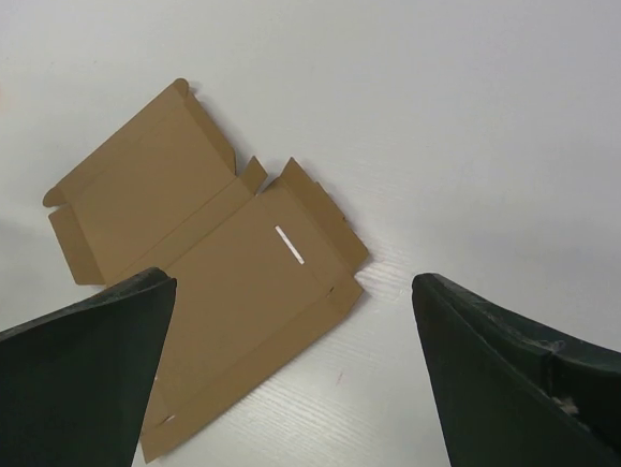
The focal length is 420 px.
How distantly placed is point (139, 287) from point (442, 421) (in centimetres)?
9.4

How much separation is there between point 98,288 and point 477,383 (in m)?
0.466

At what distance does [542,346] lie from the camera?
8.0 cm

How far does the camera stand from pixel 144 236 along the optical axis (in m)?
0.469

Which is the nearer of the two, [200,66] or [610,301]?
[610,301]

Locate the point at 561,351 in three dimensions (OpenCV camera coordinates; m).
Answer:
(0.045, 0.021, 0.076)

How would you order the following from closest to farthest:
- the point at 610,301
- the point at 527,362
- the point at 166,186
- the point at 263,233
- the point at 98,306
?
the point at 527,362, the point at 98,306, the point at 610,301, the point at 263,233, the point at 166,186

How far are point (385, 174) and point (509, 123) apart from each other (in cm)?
12.4

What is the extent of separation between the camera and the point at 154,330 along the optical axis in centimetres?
12.9

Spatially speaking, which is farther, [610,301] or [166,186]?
[166,186]

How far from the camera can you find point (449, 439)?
11.6cm

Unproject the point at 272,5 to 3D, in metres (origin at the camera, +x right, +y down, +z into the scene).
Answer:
(-0.045, -0.271, 0.493)

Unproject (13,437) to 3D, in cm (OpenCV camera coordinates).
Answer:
(-4.8, 3.3, 6.6)

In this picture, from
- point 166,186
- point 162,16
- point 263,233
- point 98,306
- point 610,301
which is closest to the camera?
point 98,306

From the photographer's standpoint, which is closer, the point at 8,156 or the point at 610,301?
the point at 610,301

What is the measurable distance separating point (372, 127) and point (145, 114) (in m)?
0.279

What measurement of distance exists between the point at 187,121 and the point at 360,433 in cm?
37.8

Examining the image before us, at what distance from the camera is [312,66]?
0.462m

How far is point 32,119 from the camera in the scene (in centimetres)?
55.4

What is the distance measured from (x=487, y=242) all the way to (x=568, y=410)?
0.336 metres

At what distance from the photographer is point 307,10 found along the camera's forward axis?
48.0 cm

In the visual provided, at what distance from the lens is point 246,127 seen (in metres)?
0.467

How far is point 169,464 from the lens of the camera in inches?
16.09
